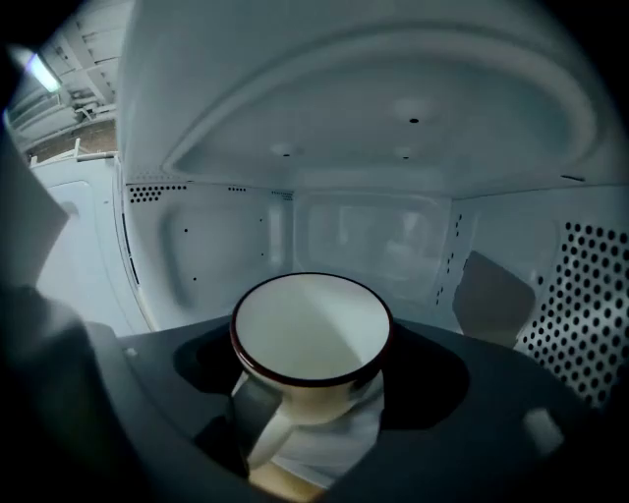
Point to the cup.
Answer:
(312,329)

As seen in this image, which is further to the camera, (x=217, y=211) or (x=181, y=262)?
(x=217, y=211)

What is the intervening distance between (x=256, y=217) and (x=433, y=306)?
1.015 ft

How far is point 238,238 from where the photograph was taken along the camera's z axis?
214mm

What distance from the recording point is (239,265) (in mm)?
219

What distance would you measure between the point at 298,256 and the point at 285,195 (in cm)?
12.7

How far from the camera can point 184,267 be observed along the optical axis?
14.0 cm

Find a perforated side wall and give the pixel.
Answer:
(590,306)

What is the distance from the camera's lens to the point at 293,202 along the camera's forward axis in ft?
0.95

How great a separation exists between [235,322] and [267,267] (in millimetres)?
207

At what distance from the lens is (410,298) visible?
212 mm

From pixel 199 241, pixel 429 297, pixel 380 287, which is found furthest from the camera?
pixel 380 287

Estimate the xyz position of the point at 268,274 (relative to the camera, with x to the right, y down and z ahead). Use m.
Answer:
(-0.090, 0.049, 0.276)

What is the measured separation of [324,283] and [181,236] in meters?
0.17

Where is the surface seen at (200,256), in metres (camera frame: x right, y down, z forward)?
(-0.146, 0.010, 0.162)

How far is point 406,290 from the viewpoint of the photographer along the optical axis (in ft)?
0.71

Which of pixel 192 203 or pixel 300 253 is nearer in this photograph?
pixel 192 203

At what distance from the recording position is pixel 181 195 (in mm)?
128

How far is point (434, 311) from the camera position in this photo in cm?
16.6
